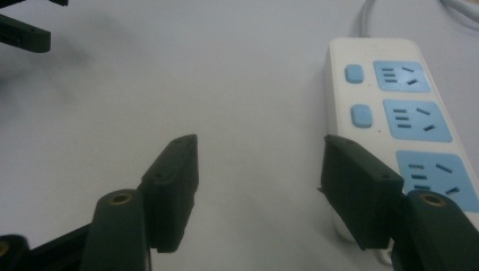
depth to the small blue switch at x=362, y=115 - 16.0 cm.
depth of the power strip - 16.1 cm.
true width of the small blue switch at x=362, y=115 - 1.2 cm.
